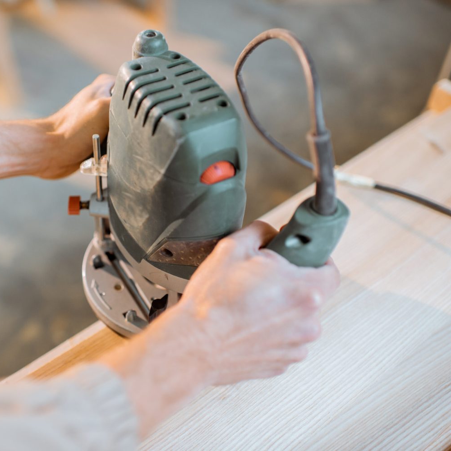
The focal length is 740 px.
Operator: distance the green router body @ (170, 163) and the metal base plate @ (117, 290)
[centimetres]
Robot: 18 cm
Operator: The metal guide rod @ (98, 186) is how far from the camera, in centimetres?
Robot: 68 cm
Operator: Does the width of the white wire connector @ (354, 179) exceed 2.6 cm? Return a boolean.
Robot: false
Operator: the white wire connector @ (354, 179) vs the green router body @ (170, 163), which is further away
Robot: the white wire connector
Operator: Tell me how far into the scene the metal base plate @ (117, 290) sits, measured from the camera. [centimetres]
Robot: 71 cm
